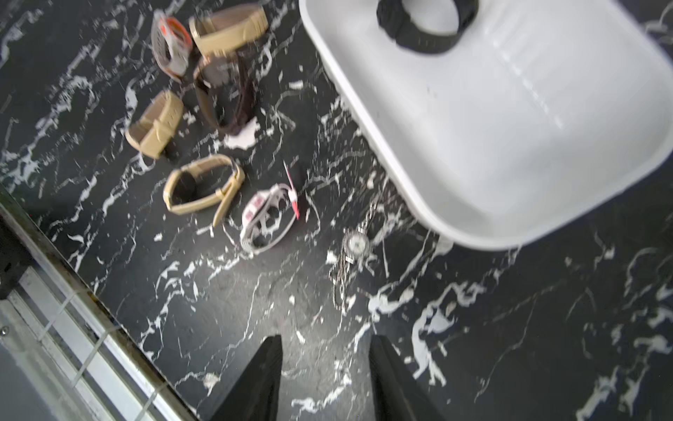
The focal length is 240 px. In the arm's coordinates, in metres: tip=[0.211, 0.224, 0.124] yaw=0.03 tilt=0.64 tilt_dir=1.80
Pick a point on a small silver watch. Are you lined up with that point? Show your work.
Small silver watch: pixel (357, 242)
Spot straight below the gripper: (348, 295)
Gap right in the image ≈ 0.007 m
Gap up in the image ≈ 0.044 m
Image right, in the arm's axes = (cos(yaw), sin(yaw)) = (cos(0.03), sin(0.03)) = (1.000, 0.030)
Image up, in the arm's axes = (-sin(yaw), cos(yaw)) = (-0.030, 1.000)
Move = gap right × image right + gap up × image up = 0.007 × (1.000, 0.030) + 0.044 × (-0.030, 1.000) = (0.006, 0.044) m
New position = tip + move = (0.211, 0.224) + (0.006, 0.044) = (0.217, 0.268) m
Distance to move = √(0.006² + 0.044²) = 0.044 m
Lined up (within 0.02 m)? 0.044 ≥ 0.02, so no
